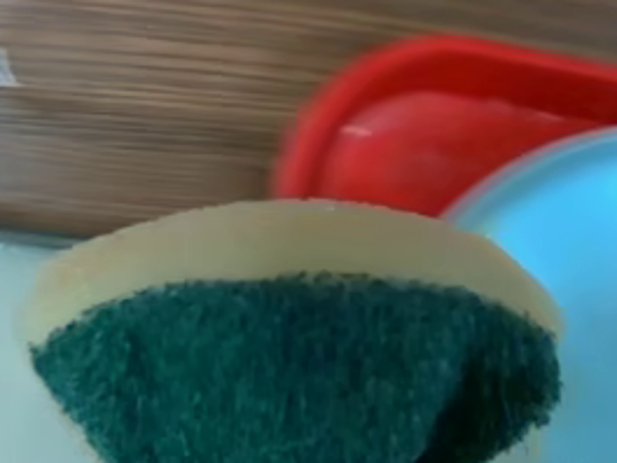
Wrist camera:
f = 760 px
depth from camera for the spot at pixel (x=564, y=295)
0.238 m from the camera.

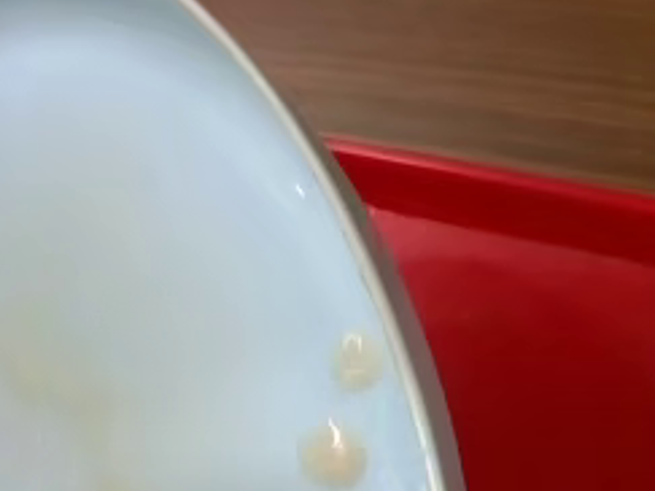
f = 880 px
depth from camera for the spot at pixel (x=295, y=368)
0.106 m from the camera.

